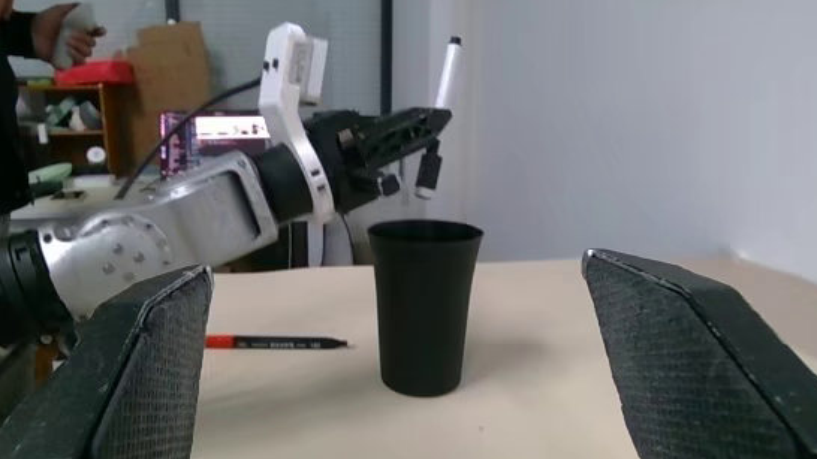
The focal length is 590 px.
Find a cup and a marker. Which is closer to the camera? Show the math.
Cup: pixel (412, 319), depth ≈ 39.9 cm
Marker: pixel (255, 346), depth ≈ 49.7 cm
Comparison: 39.9 < 49.7
Closer to the camera: cup
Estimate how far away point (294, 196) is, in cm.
34.0
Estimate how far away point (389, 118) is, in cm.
36.3
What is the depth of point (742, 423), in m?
0.063
